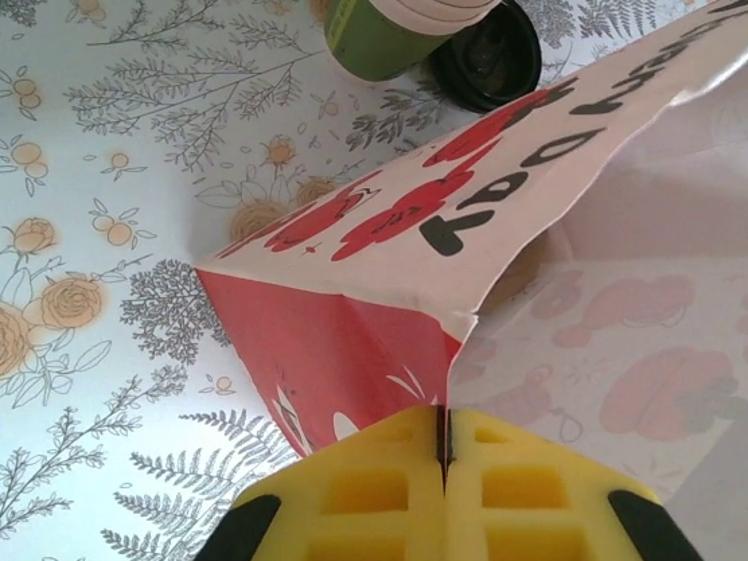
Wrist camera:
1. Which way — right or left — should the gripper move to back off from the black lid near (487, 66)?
Left
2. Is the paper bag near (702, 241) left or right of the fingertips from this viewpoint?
Right
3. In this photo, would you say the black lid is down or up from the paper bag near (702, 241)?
Up
